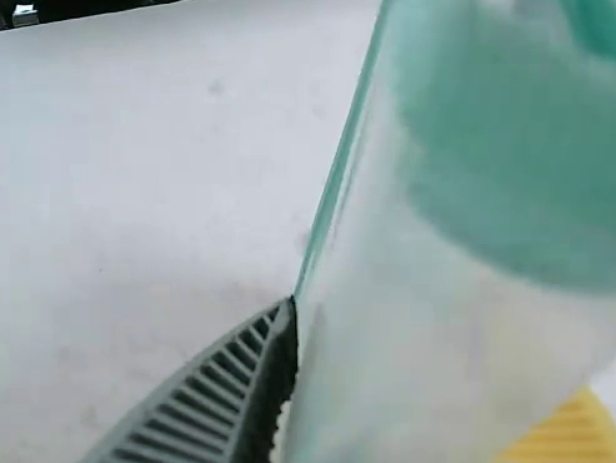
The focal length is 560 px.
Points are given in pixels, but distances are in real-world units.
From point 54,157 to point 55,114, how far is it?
0.127 ft

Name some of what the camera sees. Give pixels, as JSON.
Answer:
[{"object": "pouch", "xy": [492, 229]}]

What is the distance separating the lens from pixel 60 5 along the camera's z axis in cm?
59.7

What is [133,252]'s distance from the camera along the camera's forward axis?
0.29m

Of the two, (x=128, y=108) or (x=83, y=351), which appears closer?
(x=83, y=351)

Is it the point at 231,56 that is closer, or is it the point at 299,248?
the point at 299,248

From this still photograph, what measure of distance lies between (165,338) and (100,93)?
0.19 meters

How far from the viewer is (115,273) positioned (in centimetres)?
28.2

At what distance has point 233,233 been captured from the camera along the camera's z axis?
0.972ft

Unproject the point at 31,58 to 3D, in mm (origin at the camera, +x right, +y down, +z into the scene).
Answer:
(-191, -120, 395)

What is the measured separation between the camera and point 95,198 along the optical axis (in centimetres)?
31.4

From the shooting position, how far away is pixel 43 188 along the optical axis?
0.32 meters

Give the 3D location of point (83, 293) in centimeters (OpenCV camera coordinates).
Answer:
(-10.7, 2.9, 27.6)

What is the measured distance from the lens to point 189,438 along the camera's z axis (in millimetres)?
92

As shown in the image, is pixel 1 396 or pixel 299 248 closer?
pixel 1 396

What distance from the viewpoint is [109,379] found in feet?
0.81

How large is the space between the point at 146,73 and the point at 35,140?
85 mm

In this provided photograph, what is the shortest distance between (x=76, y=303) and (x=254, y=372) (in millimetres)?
189
